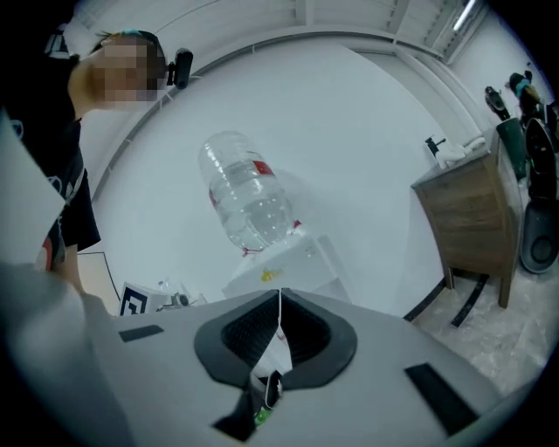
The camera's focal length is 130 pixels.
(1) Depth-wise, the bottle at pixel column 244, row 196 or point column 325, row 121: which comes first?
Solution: The nearer one is the bottle at pixel column 244, row 196.
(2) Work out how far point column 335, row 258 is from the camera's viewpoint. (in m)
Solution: The camera is 0.258 metres from point column 335, row 258.
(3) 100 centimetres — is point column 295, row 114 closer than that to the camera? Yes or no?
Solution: Yes
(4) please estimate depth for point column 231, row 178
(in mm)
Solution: Close to 354 millimetres.
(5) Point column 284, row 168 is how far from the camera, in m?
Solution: About 0.635 metres.
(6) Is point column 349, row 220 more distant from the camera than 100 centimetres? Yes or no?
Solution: No
